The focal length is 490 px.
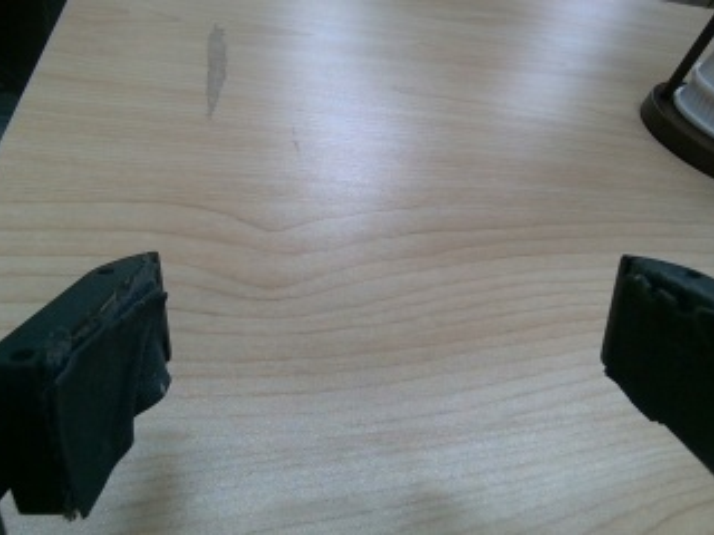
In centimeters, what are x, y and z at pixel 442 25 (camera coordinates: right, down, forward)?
(5.8, -16.5, 33.2)

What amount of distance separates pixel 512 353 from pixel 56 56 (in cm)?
22.3

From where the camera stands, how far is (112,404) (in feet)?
0.234

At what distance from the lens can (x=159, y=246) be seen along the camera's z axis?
0.488ft

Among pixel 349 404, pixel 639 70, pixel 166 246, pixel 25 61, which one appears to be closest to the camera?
pixel 349 404

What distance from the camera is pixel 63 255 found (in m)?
0.139

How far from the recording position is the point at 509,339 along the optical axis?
15.5 cm

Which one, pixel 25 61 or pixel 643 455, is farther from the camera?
pixel 25 61

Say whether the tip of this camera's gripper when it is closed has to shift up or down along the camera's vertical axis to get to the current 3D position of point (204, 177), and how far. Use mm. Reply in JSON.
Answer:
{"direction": "up", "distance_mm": 41}

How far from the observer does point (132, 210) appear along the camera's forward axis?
157 mm

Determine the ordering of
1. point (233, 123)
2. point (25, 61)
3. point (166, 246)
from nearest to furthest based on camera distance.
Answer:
point (166, 246), point (233, 123), point (25, 61)

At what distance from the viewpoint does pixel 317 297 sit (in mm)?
149

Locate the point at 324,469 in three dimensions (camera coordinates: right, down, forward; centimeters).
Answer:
(-0.8, 4.8, 11.5)

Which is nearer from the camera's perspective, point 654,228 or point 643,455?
point 643,455

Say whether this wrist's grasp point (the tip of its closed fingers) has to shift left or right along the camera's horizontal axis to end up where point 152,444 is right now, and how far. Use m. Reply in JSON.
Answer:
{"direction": "left", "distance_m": 0.052}

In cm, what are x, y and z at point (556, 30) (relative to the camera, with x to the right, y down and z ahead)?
(15.4, -18.4, 38.0)

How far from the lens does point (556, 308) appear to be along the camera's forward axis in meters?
0.169

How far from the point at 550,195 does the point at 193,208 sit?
152mm

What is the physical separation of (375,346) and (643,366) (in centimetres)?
7.1

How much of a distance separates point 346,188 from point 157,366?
0.389 ft

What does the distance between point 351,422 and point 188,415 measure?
0.041 metres

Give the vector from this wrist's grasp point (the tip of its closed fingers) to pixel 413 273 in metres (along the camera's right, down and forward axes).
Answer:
(0.014, -0.006, 0.052)

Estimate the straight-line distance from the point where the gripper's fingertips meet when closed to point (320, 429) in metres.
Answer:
0.037

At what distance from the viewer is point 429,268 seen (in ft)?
0.553

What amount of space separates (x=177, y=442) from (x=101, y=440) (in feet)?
0.148

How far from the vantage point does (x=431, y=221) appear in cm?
18.6

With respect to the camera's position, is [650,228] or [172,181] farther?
[650,228]
